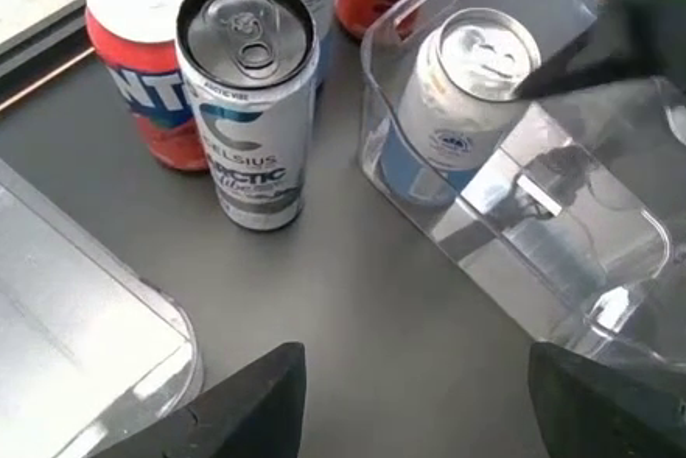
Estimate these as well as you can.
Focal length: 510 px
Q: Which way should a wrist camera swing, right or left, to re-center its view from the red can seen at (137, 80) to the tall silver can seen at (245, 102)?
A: Right.
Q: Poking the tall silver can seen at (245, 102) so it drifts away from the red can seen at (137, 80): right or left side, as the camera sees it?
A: Left.
